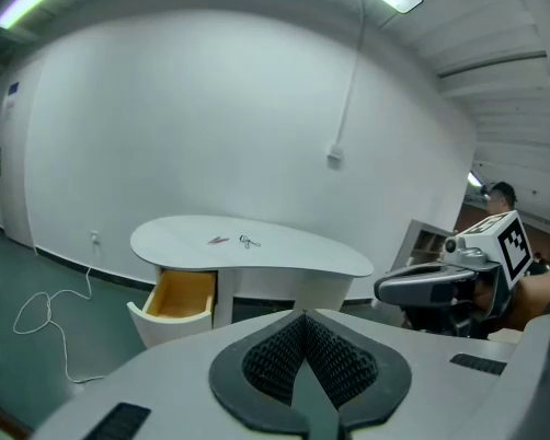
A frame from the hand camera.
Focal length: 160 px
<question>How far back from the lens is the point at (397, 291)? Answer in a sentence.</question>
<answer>The point at (397, 291) lies at roughly 12.3 centimetres from the camera.</answer>
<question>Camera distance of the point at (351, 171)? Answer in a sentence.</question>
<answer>Measured from the camera, the point at (351, 171) is 112.0 centimetres away.</answer>
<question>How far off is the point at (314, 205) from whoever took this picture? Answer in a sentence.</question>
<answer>The distance from the camera to the point at (314, 205) is 116.7 centimetres.</answer>
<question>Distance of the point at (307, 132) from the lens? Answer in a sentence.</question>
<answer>The camera is separated from the point at (307, 132) by 102.8 centimetres.</answer>
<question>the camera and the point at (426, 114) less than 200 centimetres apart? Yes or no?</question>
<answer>yes</answer>
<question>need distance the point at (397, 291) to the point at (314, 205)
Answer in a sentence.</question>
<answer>The actual distance between the point at (397, 291) and the point at (314, 205) is close to 107.3 centimetres.</answer>
